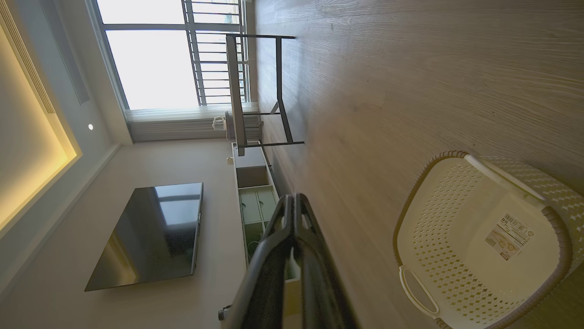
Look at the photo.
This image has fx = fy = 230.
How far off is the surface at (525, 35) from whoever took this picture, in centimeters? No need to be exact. 36 centimeters
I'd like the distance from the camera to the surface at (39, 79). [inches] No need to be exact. 76 inches
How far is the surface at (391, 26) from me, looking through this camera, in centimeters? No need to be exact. 70 centimeters
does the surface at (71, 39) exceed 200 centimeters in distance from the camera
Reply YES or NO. YES
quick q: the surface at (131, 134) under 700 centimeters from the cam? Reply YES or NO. YES
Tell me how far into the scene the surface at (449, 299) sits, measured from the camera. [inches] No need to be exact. 17 inches
